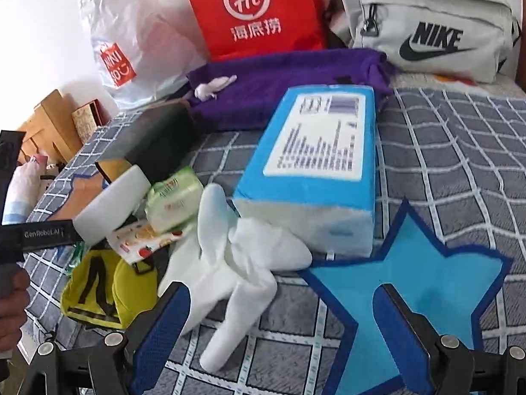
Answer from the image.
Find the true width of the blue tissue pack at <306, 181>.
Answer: 8.7 cm
